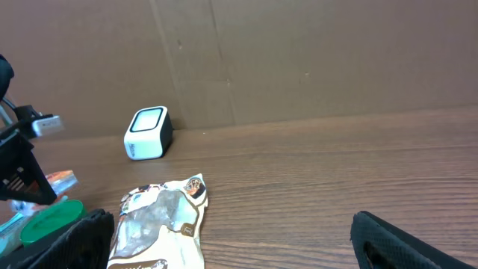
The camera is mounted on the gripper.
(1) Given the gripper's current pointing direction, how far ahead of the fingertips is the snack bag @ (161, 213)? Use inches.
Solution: 7.4
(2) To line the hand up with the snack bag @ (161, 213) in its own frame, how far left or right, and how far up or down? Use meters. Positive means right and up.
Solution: -0.107, -0.171
